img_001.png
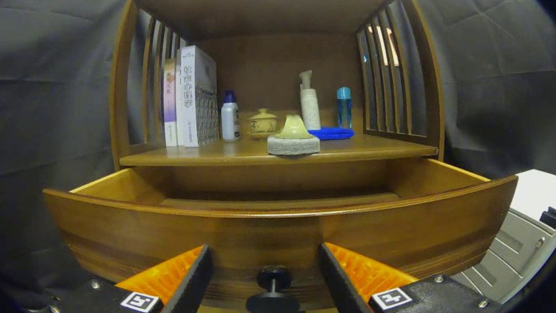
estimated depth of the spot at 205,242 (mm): 144
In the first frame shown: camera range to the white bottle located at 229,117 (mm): 509
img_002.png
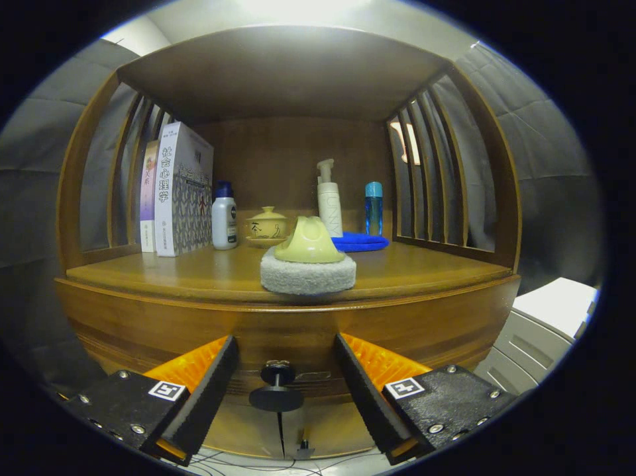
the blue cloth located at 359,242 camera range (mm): 357
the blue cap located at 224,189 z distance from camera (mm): 353
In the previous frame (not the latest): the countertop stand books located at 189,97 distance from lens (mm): 423
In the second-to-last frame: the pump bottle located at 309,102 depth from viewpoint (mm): 555
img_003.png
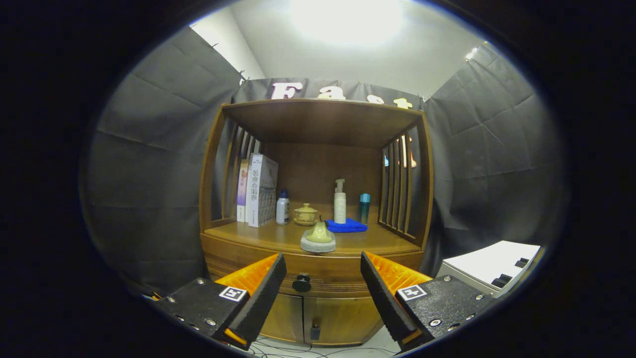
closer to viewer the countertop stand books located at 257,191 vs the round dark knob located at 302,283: round dark knob
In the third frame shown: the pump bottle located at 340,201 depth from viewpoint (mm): 585
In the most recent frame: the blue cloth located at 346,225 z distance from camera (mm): 508
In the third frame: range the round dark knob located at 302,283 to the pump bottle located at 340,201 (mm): 380
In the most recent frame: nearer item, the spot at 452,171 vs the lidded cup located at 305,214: lidded cup located at 305,214
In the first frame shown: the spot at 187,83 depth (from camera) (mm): 417
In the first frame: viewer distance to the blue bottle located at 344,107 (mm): 549
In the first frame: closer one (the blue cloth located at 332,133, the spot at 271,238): spot at 271,238
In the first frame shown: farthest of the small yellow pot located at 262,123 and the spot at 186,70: small yellow pot located at 262,123
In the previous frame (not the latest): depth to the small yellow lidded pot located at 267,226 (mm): 371
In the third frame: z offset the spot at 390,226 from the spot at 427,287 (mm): 464
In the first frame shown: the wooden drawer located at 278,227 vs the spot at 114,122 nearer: wooden drawer located at 278,227
